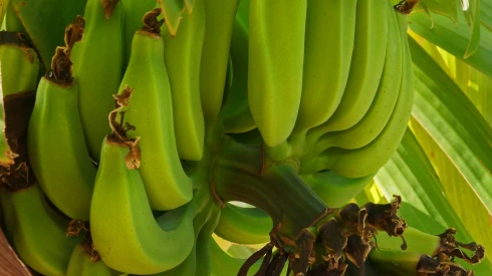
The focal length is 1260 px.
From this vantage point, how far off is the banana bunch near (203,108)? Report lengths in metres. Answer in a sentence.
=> Along the camera's viewing axis, the banana bunch near (203,108) is 0.948 m out.
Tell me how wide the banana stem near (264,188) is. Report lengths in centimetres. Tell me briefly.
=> Edge to edge, the banana stem near (264,188) spans 3.7 cm.
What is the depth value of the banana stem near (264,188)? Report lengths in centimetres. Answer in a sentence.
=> The distance from the camera to the banana stem near (264,188) is 92.0 cm.
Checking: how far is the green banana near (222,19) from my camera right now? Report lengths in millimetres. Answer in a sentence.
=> Relative to the camera, the green banana near (222,19) sits at a depth of 927 mm.
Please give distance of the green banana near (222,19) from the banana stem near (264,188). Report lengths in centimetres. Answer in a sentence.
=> The real-world distance between the green banana near (222,19) and the banana stem near (264,188) is approximately 12.7 cm.
